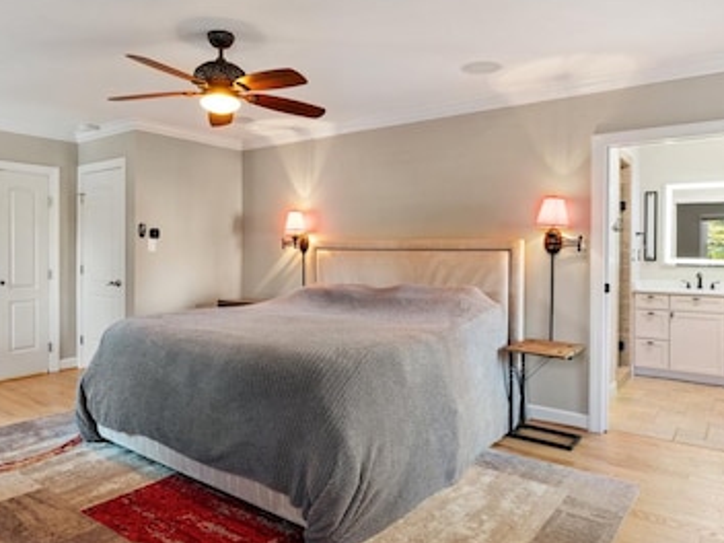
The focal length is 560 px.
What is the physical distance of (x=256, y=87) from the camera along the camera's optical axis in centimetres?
297

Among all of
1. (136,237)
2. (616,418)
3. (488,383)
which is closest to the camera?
(488,383)

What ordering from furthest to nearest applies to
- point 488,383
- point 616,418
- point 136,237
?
point 136,237, point 616,418, point 488,383

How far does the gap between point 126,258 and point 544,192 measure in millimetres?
3775

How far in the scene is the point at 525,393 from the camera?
4.28m

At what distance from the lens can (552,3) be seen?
267 cm

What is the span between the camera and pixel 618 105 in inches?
151

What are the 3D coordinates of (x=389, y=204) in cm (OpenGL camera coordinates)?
(24, 61, -497)

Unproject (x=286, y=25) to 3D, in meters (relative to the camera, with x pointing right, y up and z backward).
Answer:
(-0.41, 1.33, -2.92)

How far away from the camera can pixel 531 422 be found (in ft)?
13.8

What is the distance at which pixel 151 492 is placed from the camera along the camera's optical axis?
294 centimetres

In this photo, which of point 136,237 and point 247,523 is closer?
point 247,523

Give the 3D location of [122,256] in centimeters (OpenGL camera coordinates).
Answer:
(-231, 16, -525)

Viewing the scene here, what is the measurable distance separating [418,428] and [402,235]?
92.5 inches

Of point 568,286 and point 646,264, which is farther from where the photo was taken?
point 646,264

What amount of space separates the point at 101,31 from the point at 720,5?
322cm

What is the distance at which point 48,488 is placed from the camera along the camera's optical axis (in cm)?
295

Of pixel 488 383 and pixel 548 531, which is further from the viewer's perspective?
pixel 488 383

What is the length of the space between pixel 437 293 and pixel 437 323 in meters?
0.57

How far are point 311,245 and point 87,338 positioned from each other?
253 centimetres

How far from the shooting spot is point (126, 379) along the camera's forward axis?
127 inches

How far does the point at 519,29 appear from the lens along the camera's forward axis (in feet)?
9.82

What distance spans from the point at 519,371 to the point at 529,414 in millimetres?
362
